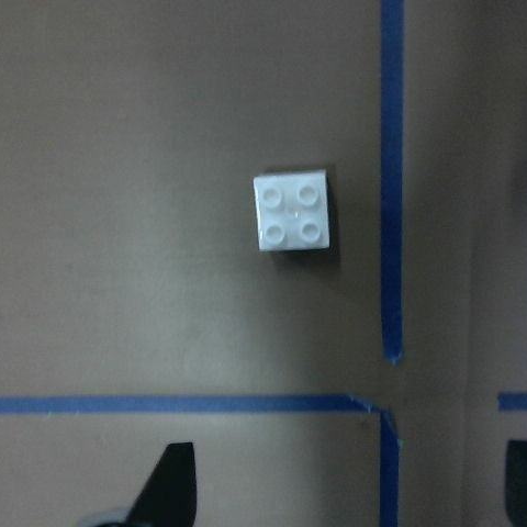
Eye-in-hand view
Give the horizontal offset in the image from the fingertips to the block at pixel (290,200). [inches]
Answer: Left by 0.9 inches.
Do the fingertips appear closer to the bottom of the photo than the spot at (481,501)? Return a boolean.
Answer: False.
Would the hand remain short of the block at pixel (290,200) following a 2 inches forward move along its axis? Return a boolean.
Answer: True
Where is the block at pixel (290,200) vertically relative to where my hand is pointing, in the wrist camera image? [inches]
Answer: Up by 3.1 inches.
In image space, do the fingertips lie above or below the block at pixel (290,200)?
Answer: Below.
